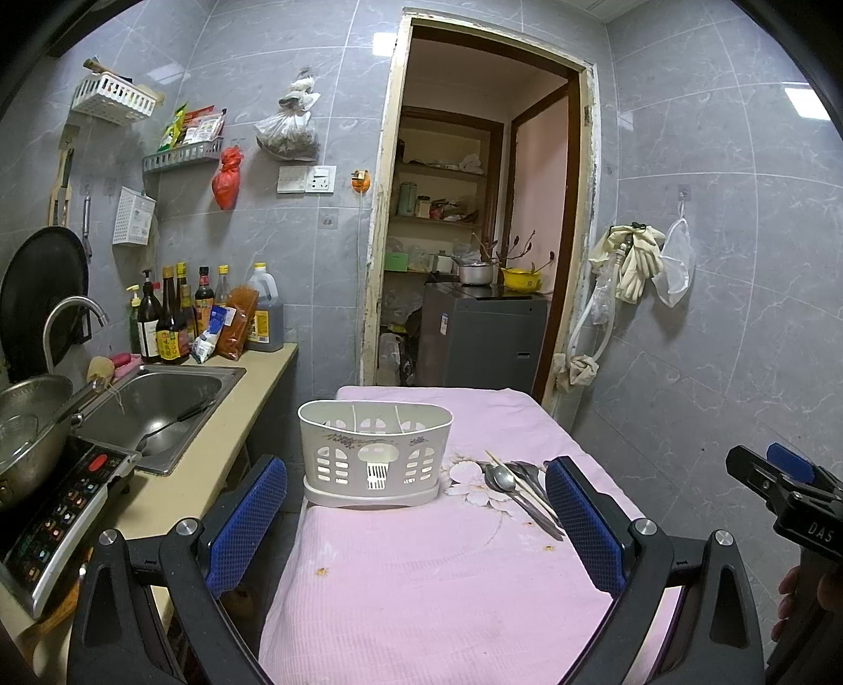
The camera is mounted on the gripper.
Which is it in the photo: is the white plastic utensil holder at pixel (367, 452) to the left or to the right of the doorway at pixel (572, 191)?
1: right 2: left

2

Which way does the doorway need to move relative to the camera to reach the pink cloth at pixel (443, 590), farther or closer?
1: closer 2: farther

1

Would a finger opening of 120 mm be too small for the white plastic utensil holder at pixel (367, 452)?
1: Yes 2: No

1

